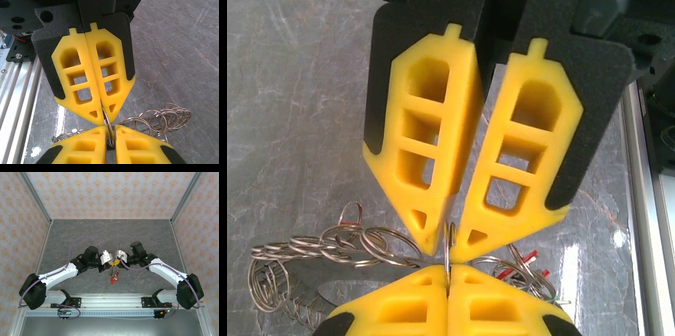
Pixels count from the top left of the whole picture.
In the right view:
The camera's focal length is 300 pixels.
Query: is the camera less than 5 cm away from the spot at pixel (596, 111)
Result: No.
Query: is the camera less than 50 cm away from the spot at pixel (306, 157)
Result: Yes.
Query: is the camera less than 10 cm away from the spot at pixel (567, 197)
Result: Yes.
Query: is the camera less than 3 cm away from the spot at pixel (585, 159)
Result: No.
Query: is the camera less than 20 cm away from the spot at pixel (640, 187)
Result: No.
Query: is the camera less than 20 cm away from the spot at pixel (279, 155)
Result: No.
